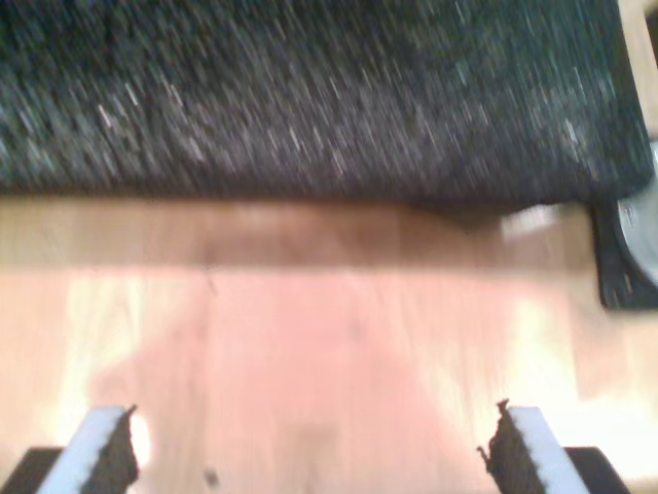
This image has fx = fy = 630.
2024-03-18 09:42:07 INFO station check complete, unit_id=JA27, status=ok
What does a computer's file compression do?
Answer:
It reduces the amount of storage space a file takes up.
Say the depth of the point near (309, 340). I need it in centimeters. Round it.
Answer:
The depth is 41 centimeters.
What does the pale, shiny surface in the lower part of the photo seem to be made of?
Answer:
Wood or wood-look laminate
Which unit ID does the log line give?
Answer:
The log line gives the unit ID as JA27.
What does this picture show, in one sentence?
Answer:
It is a blurry wrist-camera view of a light wood-look surface with a large dark, speckled object across the top and gripper fingers at the bottom corners.
How far is point (231, 347) located from the point near (309, 340), in centimeters? Round it.
Answer:
The distance is about 5 centimeters.
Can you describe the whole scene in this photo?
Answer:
A dark, speckled object with a straight edge stretches across the top of a blurry view, above a pale wood-look surface with bright reflections. The two gripper fingertips show at the bottom corners, and a black and grey item is partly visible at the right edge.
Work out how far point (300, 120) is from the camera's viewpoint. I need it in centimeters. Round it.
Answer:
Estimated at 34 centimeters.
Do you think point (496, 74) or point (540, 355) is closer to the camera?
Answer:
Point (496, 74) is closer to the camera.
